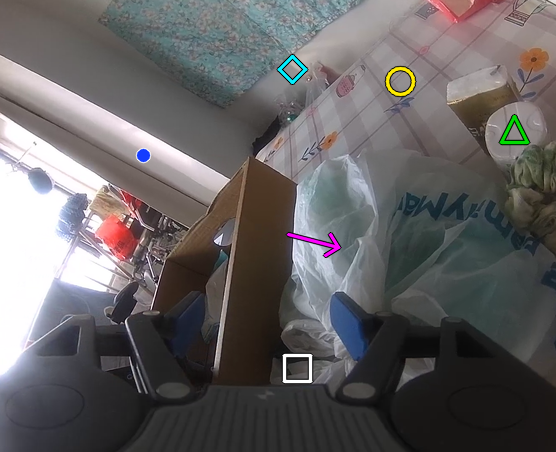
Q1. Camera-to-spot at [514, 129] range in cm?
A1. 16 cm

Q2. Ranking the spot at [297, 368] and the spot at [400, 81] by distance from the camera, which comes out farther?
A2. the spot at [400, 81]

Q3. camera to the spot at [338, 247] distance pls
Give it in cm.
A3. 20 cm

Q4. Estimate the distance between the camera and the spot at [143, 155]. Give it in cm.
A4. 174 cm

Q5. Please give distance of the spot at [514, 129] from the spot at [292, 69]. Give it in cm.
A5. 197 cm

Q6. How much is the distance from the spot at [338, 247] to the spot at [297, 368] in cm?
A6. 10 cm

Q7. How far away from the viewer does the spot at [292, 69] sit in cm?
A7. 187 cm

